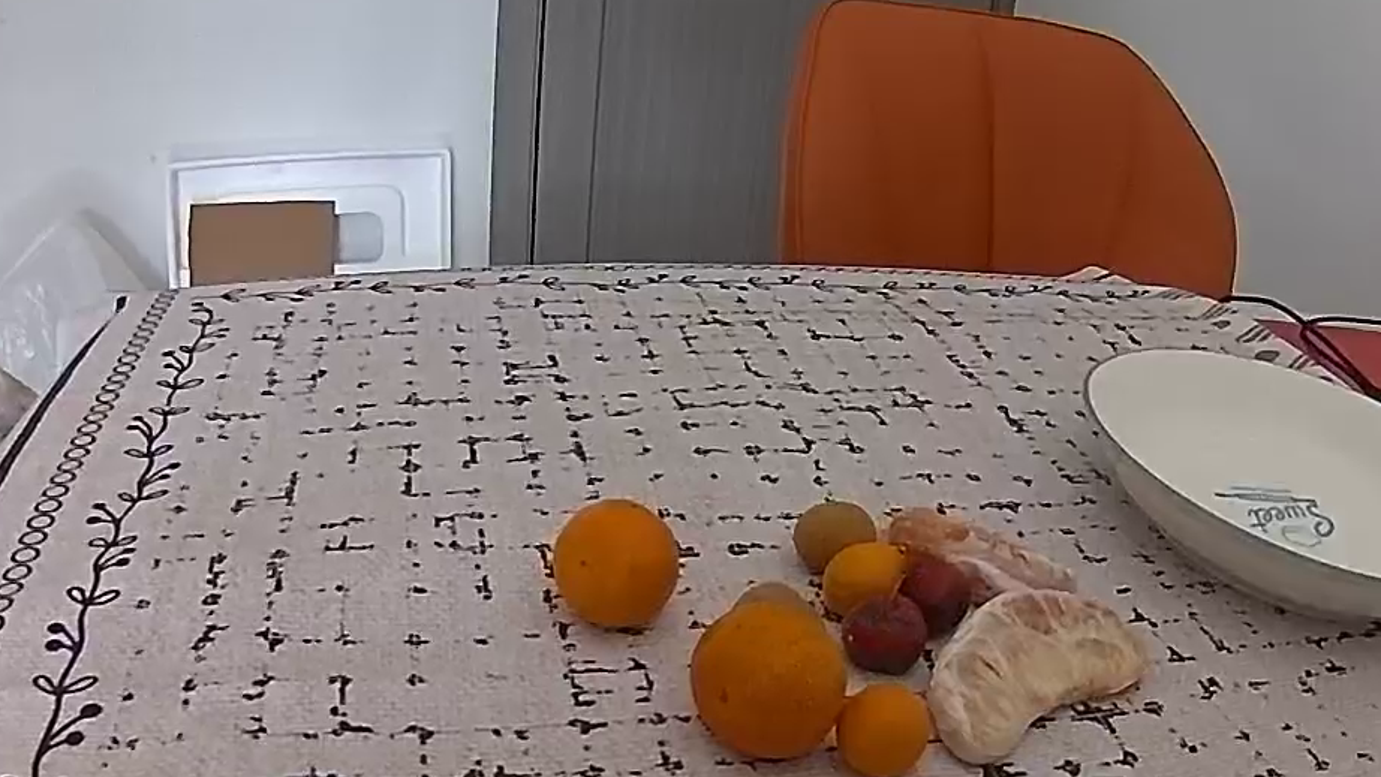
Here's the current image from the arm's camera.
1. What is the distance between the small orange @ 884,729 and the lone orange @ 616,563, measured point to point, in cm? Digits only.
9.3
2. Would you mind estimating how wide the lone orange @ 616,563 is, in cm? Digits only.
3.8
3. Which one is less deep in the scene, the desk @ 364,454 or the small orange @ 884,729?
small orange
